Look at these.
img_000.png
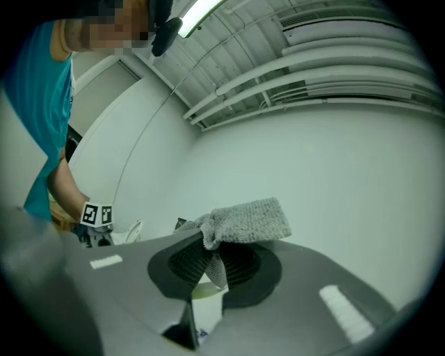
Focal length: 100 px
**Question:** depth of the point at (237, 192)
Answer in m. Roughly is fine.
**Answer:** 0.8 m.

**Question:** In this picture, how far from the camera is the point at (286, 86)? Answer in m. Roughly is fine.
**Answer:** 0.8 m.

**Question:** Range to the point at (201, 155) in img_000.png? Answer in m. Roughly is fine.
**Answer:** 1.5 m.

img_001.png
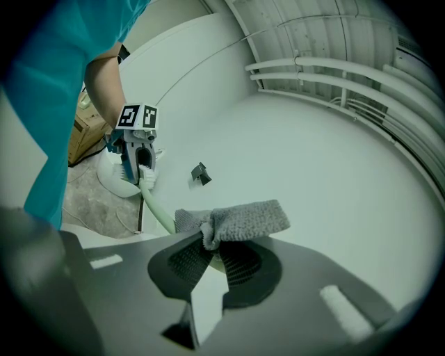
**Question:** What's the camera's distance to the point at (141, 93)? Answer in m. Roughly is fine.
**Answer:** 1.0 m.

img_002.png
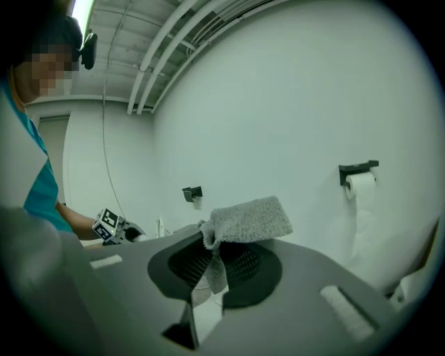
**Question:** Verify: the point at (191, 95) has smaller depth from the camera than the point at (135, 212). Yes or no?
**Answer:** Yes.

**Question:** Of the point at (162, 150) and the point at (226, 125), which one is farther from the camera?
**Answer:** The point at (162, 150).

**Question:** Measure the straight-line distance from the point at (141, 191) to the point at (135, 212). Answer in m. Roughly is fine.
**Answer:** 0.3 m.

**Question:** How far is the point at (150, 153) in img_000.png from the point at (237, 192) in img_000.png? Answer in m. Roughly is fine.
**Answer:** 1.5 m.

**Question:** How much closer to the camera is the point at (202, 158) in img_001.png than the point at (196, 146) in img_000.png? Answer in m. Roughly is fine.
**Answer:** 0.7 m.

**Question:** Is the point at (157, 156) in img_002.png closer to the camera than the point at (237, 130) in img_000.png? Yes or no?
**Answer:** No.

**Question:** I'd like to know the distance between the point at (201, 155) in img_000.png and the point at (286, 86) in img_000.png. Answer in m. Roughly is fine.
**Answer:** 1.4 m.

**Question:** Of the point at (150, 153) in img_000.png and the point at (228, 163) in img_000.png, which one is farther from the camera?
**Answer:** The point at (150, 153) in img_000.png.

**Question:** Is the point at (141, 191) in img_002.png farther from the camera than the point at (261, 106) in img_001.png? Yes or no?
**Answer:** Yes.

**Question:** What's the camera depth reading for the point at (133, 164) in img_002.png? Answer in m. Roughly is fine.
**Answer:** 1.4 m.

